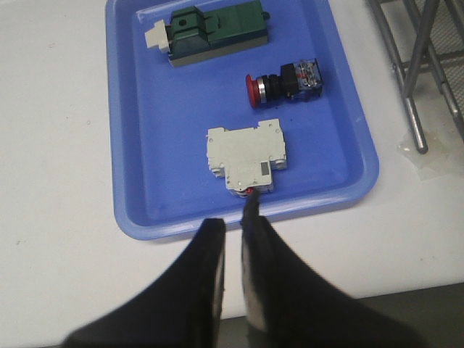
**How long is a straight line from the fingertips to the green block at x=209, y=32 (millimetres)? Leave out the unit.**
323

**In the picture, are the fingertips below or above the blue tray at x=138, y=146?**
below

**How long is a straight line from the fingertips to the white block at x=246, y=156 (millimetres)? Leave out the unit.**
223

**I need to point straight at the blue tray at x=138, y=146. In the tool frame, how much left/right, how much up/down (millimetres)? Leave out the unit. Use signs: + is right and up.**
[-99, -51]

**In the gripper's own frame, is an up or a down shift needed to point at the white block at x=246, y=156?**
down

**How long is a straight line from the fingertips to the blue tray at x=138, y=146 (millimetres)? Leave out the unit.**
297

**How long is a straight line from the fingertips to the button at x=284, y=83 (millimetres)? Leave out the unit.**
272

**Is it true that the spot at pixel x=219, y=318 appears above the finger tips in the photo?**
no

